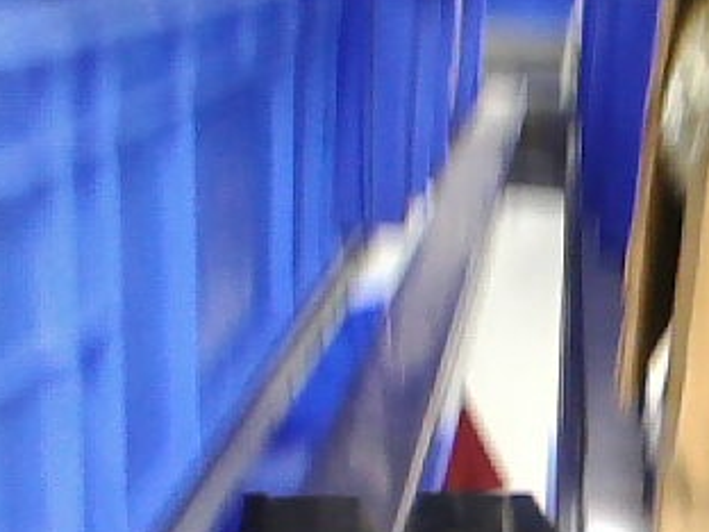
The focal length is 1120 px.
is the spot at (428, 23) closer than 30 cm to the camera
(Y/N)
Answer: N.
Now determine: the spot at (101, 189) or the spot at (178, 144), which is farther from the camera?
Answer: The spot at (178, 144), by depth.
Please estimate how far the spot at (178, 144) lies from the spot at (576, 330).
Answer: Estimated: 28.1 cm.
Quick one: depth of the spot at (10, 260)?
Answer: 25.6 cm from the camera.
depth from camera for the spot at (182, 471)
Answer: Around 37.5 cm.
